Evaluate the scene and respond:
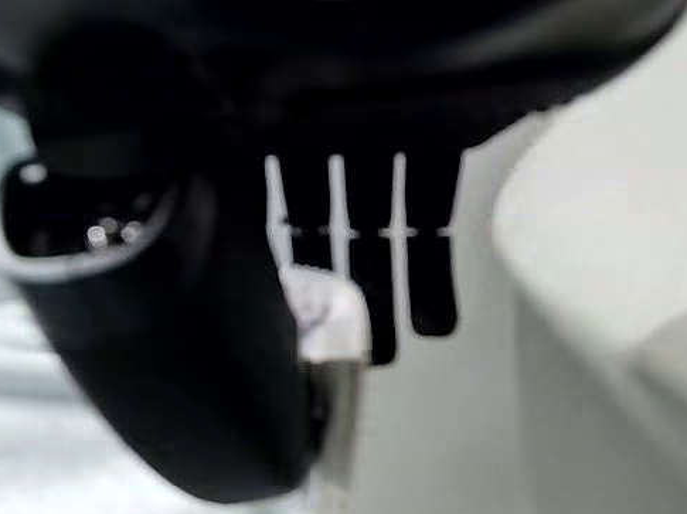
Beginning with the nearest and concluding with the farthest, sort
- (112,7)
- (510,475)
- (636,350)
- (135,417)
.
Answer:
(112,7) → (135,417) → (636,350) → (510,475)

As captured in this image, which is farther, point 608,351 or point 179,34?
point 608,351

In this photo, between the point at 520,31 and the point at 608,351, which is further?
the point at 608,351

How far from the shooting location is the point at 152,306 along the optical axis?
0.063 m

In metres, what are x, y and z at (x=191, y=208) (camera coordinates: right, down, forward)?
(-0.022, -0.007, 0.064)

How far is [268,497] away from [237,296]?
53mm

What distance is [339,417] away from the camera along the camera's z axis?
106 mm

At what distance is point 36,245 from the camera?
63 mm

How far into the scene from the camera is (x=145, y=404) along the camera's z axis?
7.1 centimetres

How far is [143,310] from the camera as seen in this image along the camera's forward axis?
0.063 metres

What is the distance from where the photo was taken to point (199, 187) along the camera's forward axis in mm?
64

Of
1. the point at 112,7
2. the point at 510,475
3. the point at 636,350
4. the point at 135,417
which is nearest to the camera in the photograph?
the point at 112,7

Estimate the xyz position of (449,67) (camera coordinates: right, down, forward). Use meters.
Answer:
(0.015, -0.027, 0.060)

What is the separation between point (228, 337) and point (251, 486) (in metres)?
0.039

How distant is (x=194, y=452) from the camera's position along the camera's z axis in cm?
7.9

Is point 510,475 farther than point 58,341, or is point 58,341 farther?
point 510,475

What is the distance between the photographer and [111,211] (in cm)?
6.5

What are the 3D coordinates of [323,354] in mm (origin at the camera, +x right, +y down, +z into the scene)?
(-5, 24, 106)

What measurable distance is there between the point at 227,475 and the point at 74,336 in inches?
1.64

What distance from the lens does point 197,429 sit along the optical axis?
76 millimetres

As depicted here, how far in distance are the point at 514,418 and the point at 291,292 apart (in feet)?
1.542

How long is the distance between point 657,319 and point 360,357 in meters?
0.150

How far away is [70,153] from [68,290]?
20 mm
